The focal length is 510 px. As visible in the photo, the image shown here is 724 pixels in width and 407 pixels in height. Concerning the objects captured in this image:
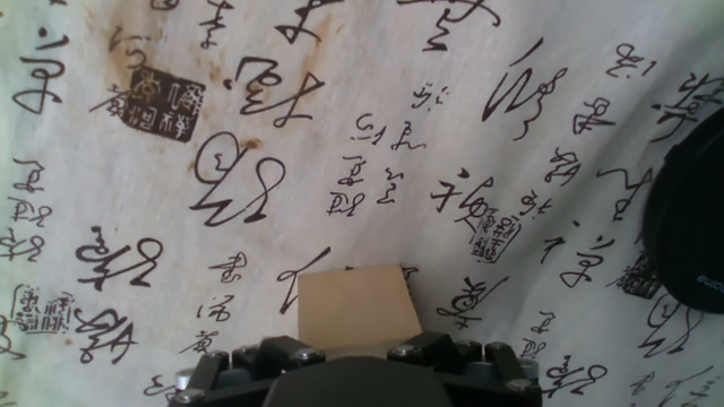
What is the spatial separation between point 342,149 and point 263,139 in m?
0.038

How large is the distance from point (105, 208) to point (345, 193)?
115 millimetres

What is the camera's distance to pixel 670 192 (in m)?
0.266

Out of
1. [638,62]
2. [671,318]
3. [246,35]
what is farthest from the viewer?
[671,318]

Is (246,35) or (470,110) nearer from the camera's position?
(246,35)

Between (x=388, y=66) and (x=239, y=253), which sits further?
(x=239, y=253)

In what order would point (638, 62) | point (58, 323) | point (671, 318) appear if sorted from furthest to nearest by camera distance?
point (671, 318)
point (58, 323)
point (638, 62)

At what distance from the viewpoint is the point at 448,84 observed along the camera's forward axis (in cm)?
23.9

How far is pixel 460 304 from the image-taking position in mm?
292

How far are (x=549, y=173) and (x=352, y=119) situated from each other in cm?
10.7

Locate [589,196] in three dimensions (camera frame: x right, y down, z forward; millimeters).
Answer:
(122, -1, 279)

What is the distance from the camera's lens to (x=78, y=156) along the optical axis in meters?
0.233

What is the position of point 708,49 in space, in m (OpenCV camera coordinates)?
(0.163, -0.071, 0.243)

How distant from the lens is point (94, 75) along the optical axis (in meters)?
0.217

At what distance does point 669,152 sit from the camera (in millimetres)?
273

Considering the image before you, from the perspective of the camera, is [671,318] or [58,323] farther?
[671,318]

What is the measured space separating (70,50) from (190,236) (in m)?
0.099

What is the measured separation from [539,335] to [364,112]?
18.8cm

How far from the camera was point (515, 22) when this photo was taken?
0.750 feet

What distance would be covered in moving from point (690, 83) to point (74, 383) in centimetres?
36.4

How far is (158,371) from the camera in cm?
29.5

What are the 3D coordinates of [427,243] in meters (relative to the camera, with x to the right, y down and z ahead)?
(0.034, 0.024, 0.276)

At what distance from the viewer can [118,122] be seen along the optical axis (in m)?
0.229
